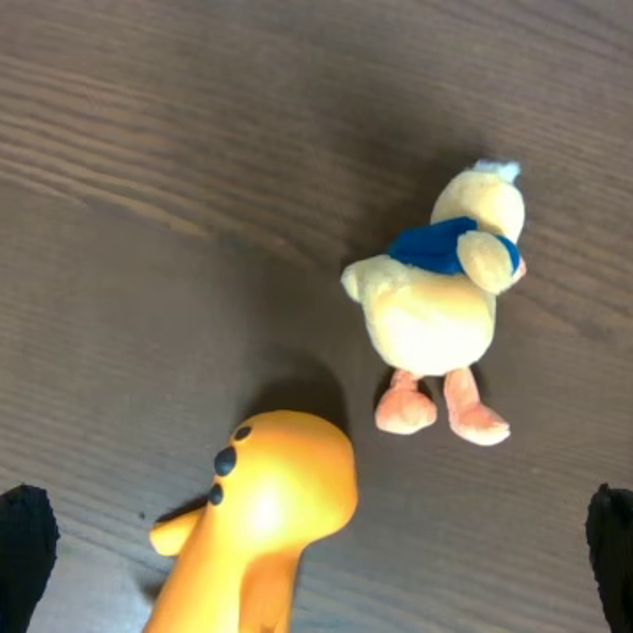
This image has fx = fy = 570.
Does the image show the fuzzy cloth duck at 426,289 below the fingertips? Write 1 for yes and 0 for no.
0
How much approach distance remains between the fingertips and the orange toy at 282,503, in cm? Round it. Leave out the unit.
11
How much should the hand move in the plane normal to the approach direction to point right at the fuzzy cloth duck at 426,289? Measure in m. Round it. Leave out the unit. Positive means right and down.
(0.05, 0.03)
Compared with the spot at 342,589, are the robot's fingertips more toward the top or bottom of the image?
top
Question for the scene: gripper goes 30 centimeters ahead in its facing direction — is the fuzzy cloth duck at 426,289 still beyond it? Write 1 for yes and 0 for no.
0
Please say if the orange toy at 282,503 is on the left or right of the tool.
left
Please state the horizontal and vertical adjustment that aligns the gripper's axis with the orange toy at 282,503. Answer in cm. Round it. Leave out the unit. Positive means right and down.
(-1, 11)
